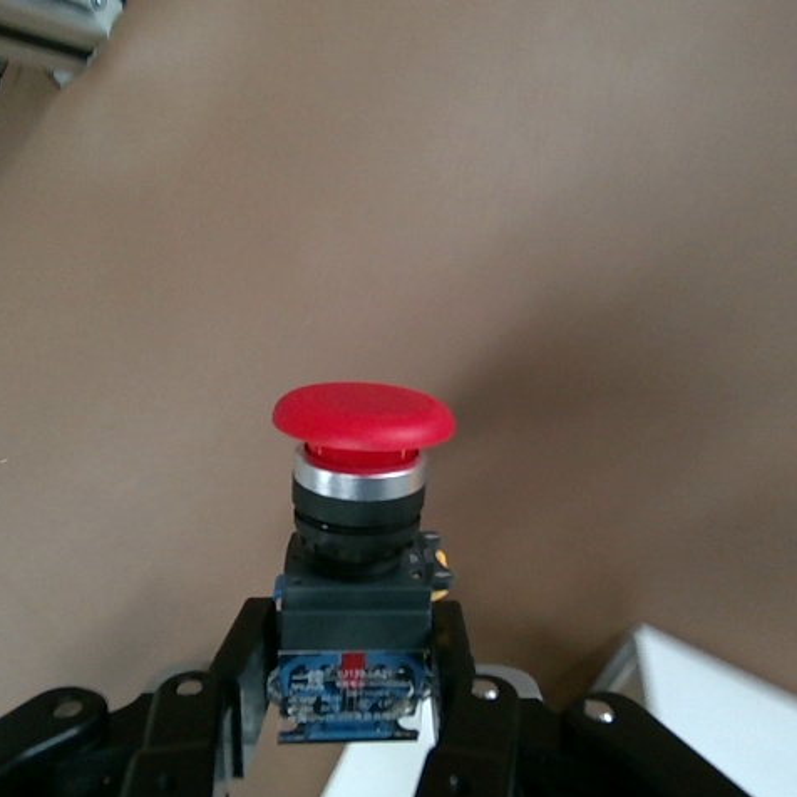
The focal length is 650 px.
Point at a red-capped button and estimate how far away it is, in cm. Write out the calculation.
Pixel: (355, 426)
Endpoints: (277, 426), (454, 426)
Size in the image = 454 − 277 = 177 px
True size ≈ 3.8 cm
Distance from the camera = focal length × true size / size in the image = 650 × 3.8 / 177 = 14.0 cm
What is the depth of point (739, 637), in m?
0.473
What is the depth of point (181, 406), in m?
0.514
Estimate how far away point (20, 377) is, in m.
0.540
